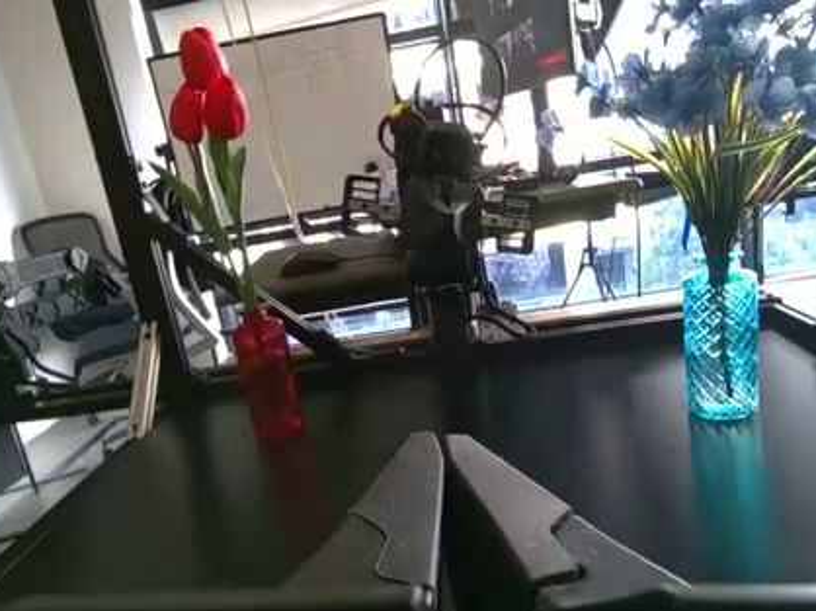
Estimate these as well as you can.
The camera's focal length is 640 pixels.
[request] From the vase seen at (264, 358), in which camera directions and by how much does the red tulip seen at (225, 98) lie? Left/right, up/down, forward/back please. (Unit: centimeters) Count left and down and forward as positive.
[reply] 0.8, -20.7, -11.6
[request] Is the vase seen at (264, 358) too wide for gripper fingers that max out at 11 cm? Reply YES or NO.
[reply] NO.
